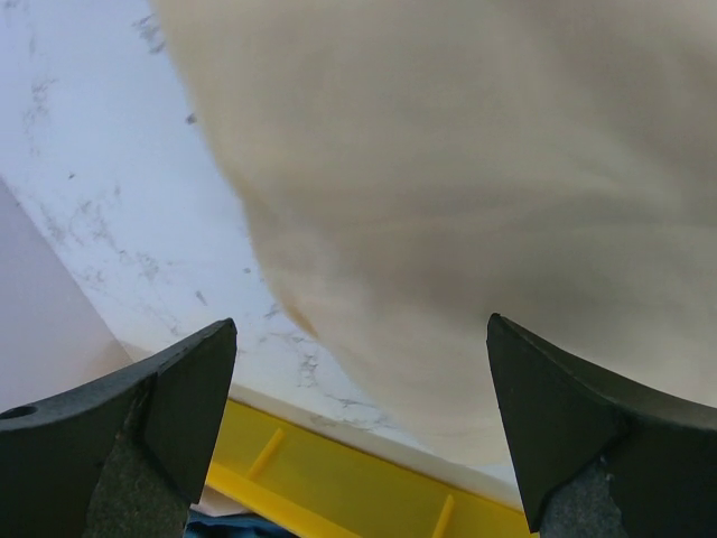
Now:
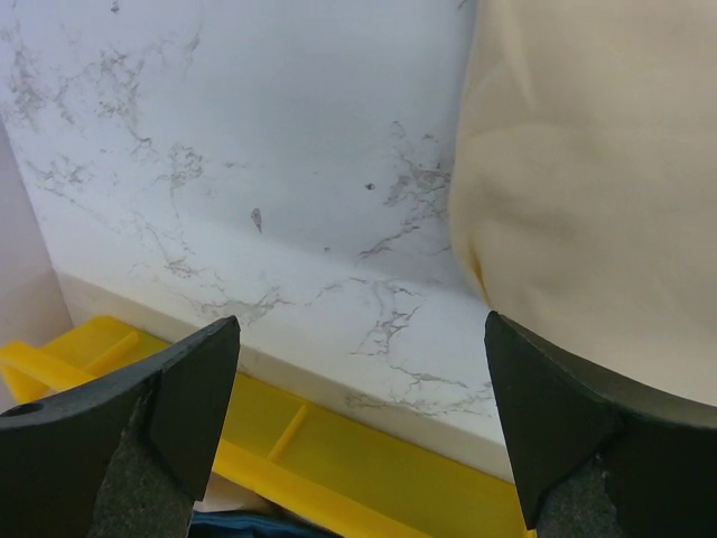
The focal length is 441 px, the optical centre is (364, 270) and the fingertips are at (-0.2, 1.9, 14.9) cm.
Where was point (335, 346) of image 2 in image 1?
[285, 381]
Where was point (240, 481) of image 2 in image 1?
[226, 494]
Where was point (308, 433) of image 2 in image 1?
[285, 450]
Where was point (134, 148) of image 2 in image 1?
[119, 257]
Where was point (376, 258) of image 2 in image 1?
[276, 318]
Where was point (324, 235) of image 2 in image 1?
[241, 305]
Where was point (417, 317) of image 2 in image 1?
[320, 358]
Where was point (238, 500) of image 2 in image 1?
[235, 507]
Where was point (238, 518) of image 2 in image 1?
[243, 519]
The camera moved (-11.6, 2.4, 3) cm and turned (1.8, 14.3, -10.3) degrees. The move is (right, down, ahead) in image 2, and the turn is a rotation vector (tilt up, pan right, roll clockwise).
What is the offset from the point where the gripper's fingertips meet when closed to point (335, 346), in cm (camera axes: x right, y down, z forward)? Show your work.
Match in image 1: (285, 381)
Lens distortion: small
With the camera's turn undone = (285, 381) rotated by (-1.8, -14.3, 10.3) degrees = (140, 378)
Shift in x = 140 − 335 = -195 px
Pixels from centre = 140 − 364 = -224 px
Depth = (focal length × move right − pixels from centre × move ahead) ÷ shift = (441 × (-11.6) − (-224) × 3) ÷ (-195) = (-5115.6 − (-672)) ÷ (-195) = -4443.6 ÷ (-195) = 22.8 cm
Right of the camera = (x − centre x) × depth ÷ focal length = (335 − 364) × 22.8 ÷ 441 = -1.5 cm
Down from the camera = (y − centre y) × depth ÷ focal length = (346 − 270) × 22.8 ÷ 441 = 3.9 cm
Offset = (right, down, depth) − fingertips = (-1.5, 3.9, 22.8) − (-0.2, 1.9, 14.9) = (-1.3, 2.0, 7.9) cm
Is that point where the fingertips would close? no
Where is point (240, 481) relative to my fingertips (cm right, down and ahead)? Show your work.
Match in image 1: (226, 494)
Lens distortion: small
With the camera's turn undone = (226, 494) rotated by (-1.8, -14.3, 10.3) degrees = (41, 500)
Shift in x = 41 − 240 = -199 px
Pixels from centre = 41 − 364 = -323 px
Depth = (focal length × move right − pixels from centre × move ahead) ÷ shift = (441 × (-11.6) − (-323) × 3) ÷ (-199) = (-5115.6 − (-969)) ÷ (-199) = -4146.6 ÷ (-199) = 20.8 cm
Right of the camera ≈ -6.0 cm
Down from the camera ≈ 10.1 cm
Offset = (right, down, depth) − fingertips = (-6.0, 10.1, 20.8) − (-0.2, 1.9, 14.9) = (-5.8, 8.2, 5.9) cm
Is that point where the fingertips would close? no
